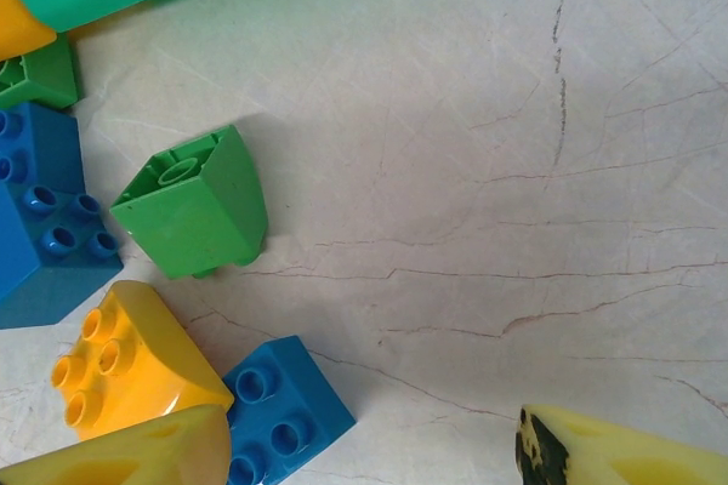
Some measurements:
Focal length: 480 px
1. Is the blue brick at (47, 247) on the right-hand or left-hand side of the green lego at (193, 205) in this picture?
left
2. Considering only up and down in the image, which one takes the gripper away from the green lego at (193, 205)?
down
